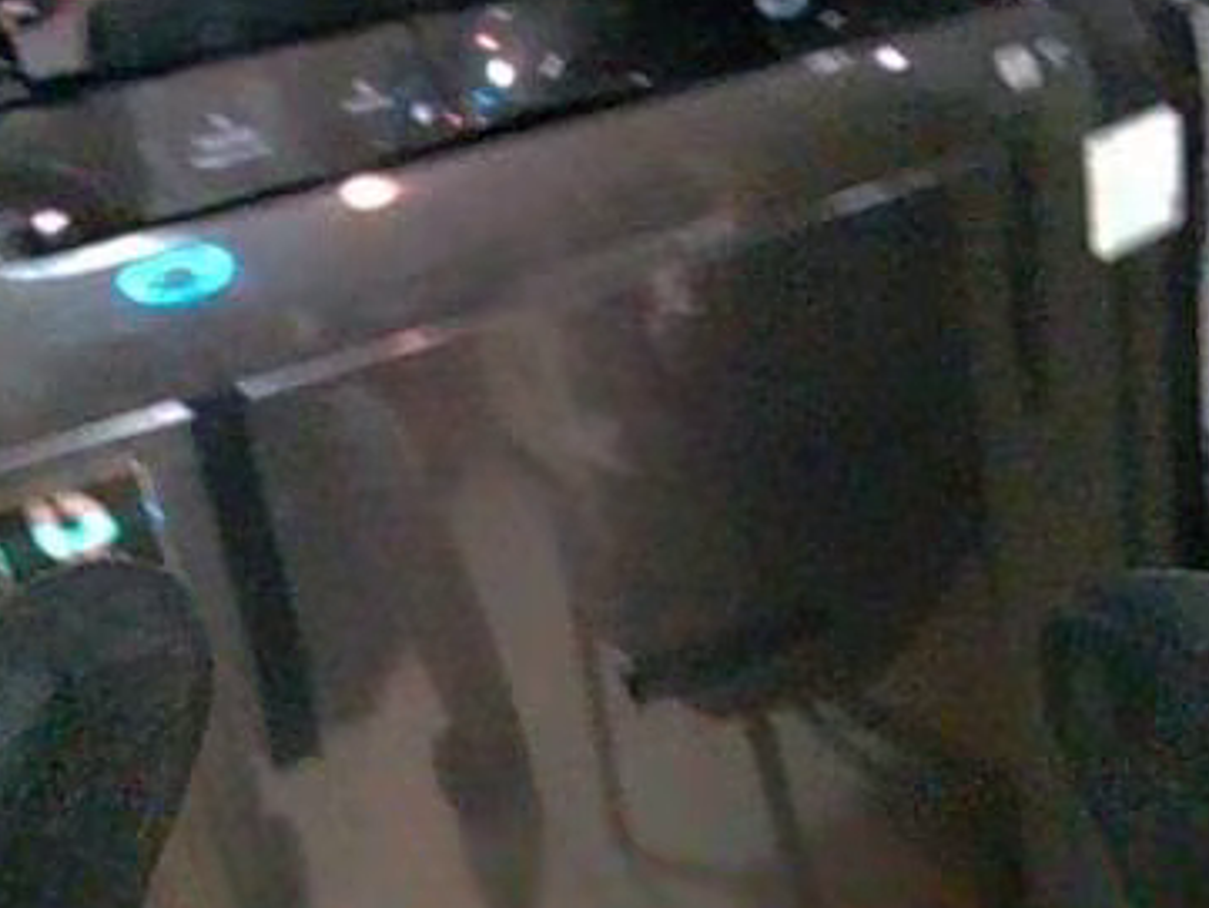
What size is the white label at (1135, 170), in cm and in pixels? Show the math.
Actual size ~ 5.0 cm
Edge pixels: (1135, 115), (1135, 249)
Size in the image = 249 - 115 = 134 px
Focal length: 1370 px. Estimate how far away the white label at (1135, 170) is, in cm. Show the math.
Depth = focal length * actual size / size in the image = 1370 * 5.0 / 134 = 51.1 cm
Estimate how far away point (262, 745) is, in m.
0.424
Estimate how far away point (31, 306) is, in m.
0.360
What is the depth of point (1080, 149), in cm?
50.7
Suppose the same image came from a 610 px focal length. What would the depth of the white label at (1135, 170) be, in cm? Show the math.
Depth = focal length * actual size / size in the image = 610 * 5.0 / 134 = 22.8 cm
